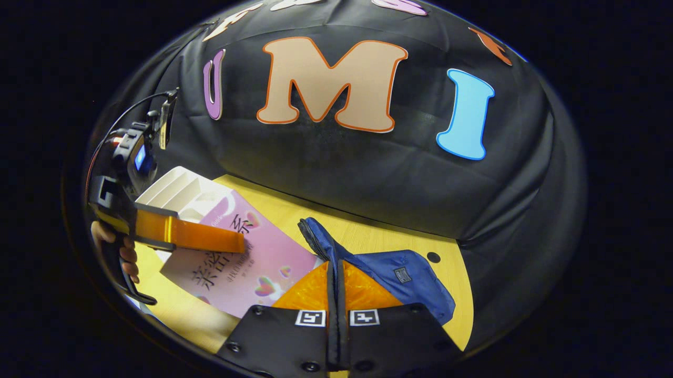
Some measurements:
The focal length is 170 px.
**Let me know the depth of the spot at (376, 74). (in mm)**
around 281 millimeters

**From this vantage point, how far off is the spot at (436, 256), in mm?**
around 472 millimeters

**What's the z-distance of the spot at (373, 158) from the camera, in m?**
around 0.427 meters

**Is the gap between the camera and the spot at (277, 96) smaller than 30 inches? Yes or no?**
yes

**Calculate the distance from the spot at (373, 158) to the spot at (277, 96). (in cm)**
around 31.9 centimeters

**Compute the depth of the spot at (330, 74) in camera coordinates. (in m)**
around 0.299 meters

